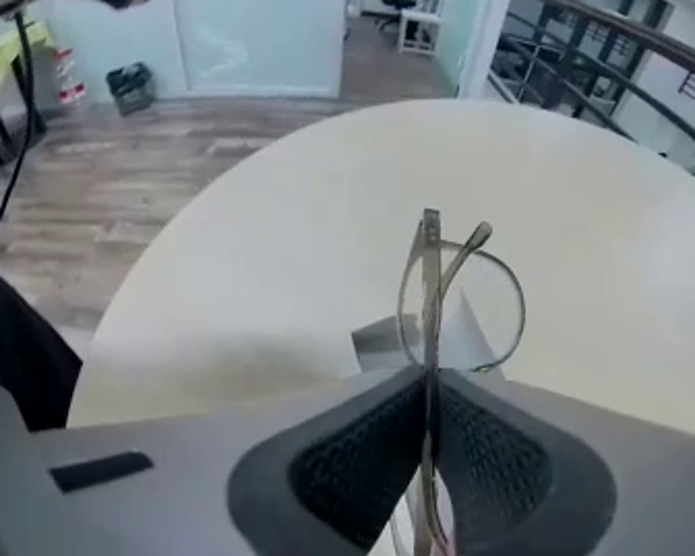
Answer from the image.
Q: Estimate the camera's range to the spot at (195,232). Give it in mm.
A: The spot at (195,232) appears at a camera distance of 296 mm.
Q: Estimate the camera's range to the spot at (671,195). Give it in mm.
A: The spot at (671,195) appears at a camera distance of 305 mm.
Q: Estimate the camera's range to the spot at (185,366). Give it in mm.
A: The spot at (185,366) appears at a camera distance of 223 mm.
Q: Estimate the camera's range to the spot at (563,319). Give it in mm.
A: The spot at (563,319) appears at a camera distance of 217 mm.
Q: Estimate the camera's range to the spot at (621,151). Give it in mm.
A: The spot at (621,151) appears at a camera distance of 374 mm.
